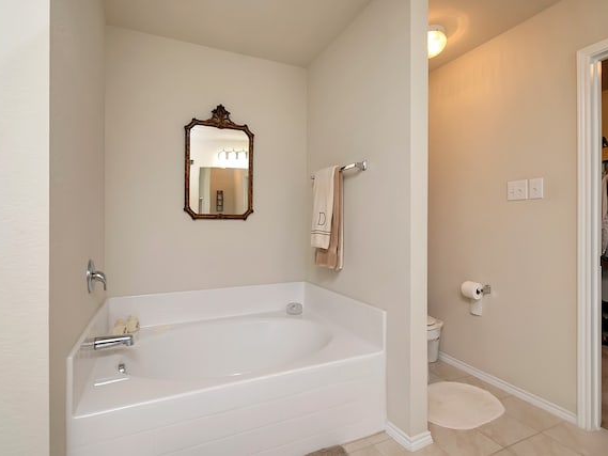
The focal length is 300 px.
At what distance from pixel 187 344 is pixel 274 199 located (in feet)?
3.93

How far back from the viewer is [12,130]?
85cm

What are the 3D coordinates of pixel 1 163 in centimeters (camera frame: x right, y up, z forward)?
(-87, 18, 84)

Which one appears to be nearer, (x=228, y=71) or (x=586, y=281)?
(x=586, y=281)

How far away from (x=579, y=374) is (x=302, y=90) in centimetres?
257

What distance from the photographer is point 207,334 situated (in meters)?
2.02

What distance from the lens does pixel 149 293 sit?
2005 millimetres

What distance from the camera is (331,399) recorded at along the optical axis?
4.98 feet

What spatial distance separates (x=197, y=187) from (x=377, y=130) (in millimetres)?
1256

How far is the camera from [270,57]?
2.32 metres

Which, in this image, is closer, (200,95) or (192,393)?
(192,393)

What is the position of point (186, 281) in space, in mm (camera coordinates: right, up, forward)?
(-833, -377, 2120)

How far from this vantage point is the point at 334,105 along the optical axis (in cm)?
213

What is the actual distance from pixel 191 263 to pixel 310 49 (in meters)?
1.77

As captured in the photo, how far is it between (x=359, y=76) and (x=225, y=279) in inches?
64.6

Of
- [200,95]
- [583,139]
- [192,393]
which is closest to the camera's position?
[192,393]

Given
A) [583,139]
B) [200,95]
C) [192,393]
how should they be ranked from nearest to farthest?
[192,393] → [583,139] → [200,95]

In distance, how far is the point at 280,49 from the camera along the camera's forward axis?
7.30 ft

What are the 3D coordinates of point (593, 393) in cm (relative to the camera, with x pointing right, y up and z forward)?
(153, -88, 167)

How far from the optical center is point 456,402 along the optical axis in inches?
76.2

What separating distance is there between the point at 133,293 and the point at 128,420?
991mm

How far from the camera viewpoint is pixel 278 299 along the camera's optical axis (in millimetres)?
2412

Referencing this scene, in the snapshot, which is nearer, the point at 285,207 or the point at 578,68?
the point at 578,68
